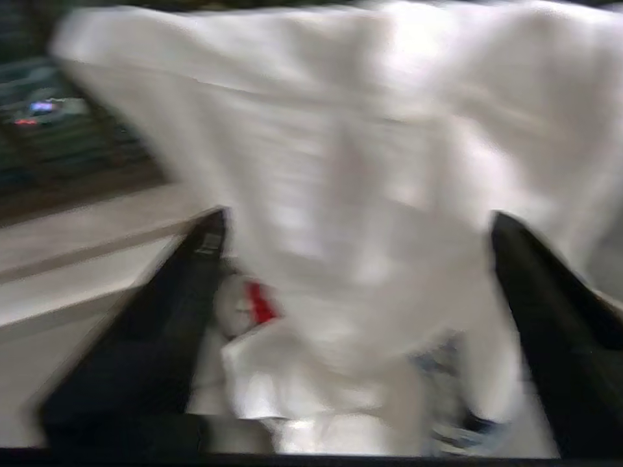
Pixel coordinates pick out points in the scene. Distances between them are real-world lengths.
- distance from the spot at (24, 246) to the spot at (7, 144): 18.6 centimeters.
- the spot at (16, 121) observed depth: 66.9 centimeters.
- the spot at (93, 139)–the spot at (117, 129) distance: 4.3 centimeters.
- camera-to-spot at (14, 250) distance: 76.3 centimeters.
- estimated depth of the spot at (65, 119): 69.1 centimeters.
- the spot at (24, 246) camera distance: 76.6 centimeters.
